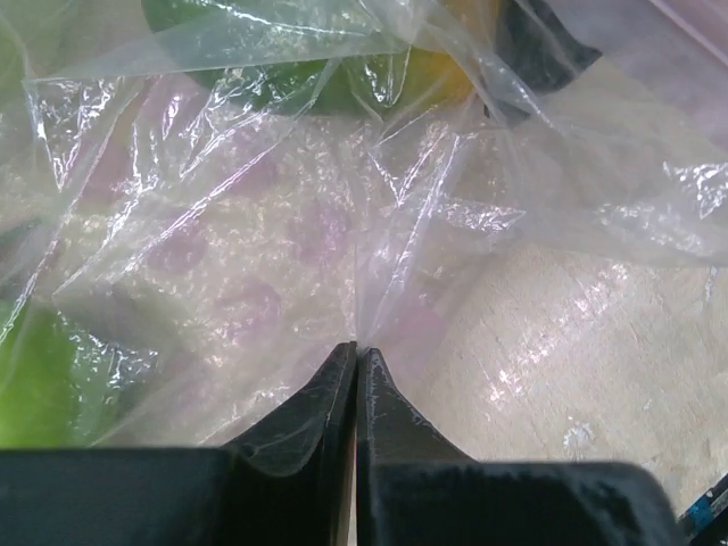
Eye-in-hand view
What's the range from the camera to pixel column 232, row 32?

~8.0 inches

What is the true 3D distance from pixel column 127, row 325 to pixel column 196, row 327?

~1.1 inches

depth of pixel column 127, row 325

~7.9 inches

